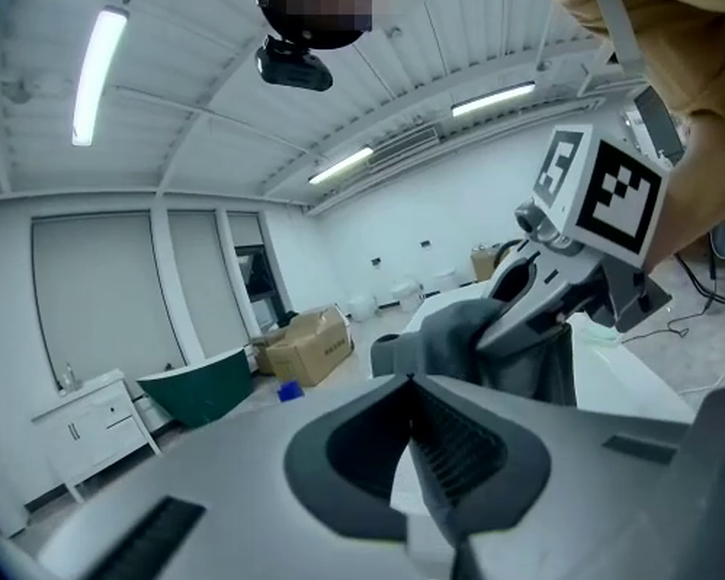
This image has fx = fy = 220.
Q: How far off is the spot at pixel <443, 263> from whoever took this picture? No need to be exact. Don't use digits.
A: Thirteen feet.
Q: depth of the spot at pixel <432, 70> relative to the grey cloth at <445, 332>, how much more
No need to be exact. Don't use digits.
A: Five feet.
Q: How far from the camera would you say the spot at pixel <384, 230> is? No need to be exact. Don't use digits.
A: Fourteen feet.
